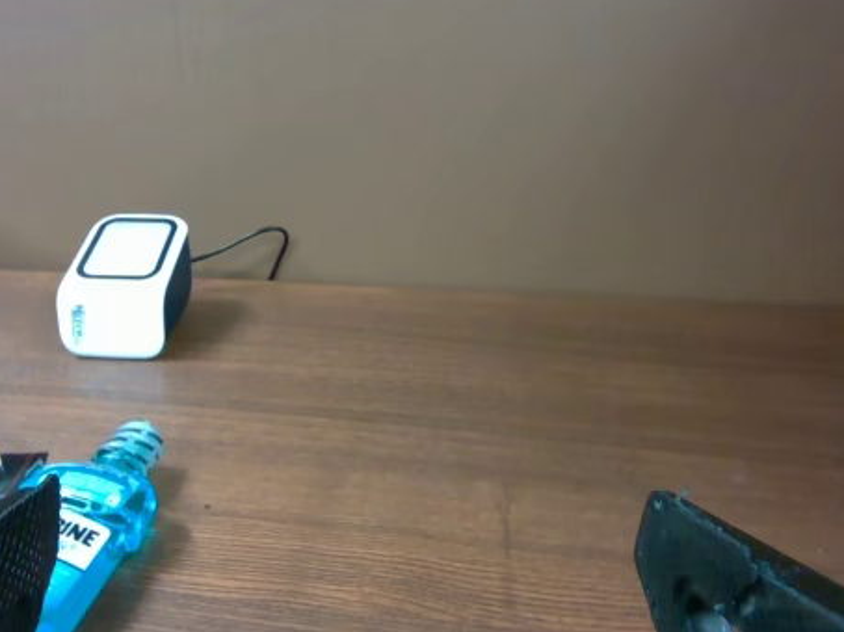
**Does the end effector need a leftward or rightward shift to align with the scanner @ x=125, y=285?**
left

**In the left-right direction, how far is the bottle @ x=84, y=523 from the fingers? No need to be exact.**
13 cm left

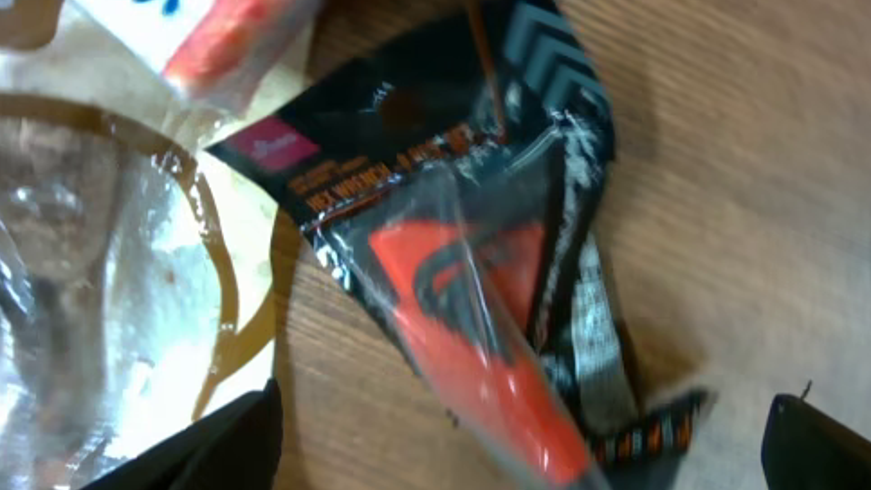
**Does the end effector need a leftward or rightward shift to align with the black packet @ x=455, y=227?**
left

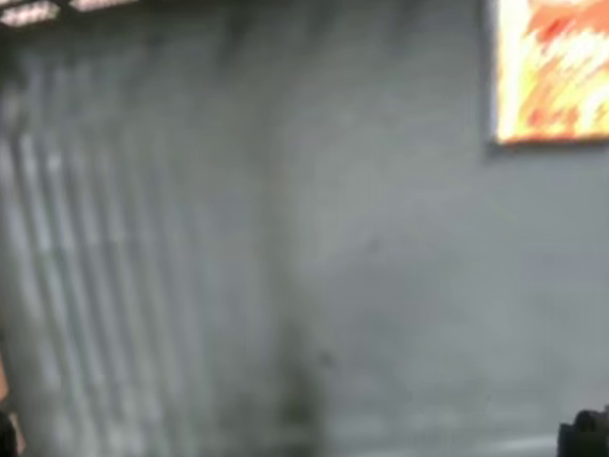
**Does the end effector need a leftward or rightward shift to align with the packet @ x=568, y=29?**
right

